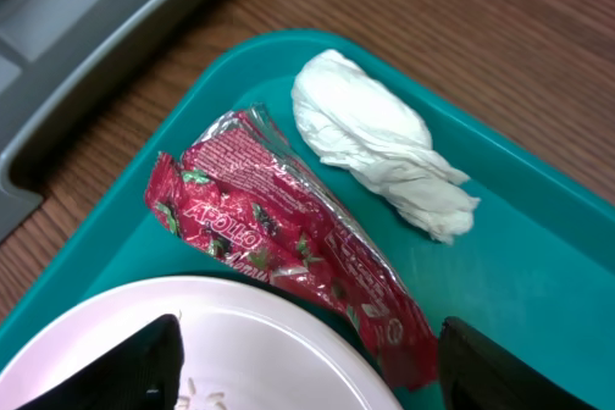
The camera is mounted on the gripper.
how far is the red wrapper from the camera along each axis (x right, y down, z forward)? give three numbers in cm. (-2.9, 0.2, 16.3)
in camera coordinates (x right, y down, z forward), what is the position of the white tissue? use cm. (2.1, -2.3, 14.6)
